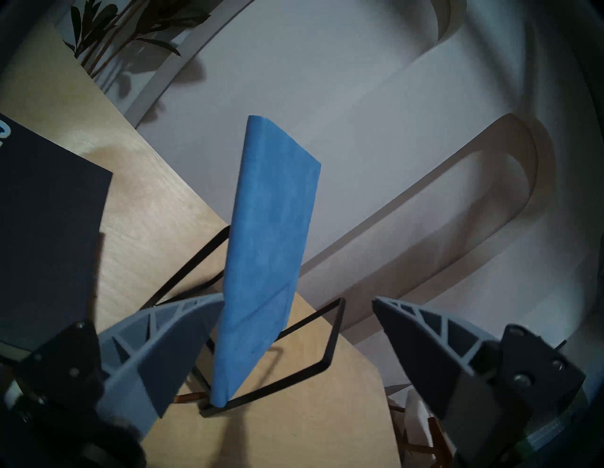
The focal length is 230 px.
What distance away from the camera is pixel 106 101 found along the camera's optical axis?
1.074 ft

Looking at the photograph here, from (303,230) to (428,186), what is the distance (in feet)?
4.664

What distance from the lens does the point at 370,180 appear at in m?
1.185

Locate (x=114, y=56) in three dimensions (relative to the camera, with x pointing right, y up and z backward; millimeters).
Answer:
(-864, 832, -818)

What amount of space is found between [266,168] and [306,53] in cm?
132.4

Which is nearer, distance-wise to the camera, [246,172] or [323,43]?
[246,172]

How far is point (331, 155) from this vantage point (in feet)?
3.752

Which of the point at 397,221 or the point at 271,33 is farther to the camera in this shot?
the point at 397,221

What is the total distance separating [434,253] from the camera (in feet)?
5.127

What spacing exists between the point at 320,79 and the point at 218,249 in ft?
3.891

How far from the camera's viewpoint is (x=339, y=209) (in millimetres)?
1250

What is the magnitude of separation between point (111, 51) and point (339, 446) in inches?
67.15

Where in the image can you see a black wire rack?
(333,329)

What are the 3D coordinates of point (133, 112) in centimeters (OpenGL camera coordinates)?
(-90.1, 66.0, -109.4)

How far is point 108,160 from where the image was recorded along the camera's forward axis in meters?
0.269

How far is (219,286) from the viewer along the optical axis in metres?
0.311

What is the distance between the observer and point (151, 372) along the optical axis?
0.209ft

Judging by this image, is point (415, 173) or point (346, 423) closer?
point (346, 423)
